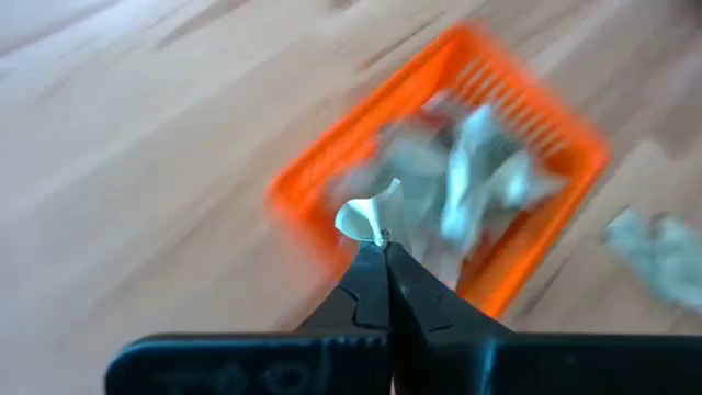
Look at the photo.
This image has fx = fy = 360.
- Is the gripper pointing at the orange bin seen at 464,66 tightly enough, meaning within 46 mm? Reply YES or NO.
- NO
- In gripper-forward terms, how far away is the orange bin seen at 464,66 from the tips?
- ~0.139 m
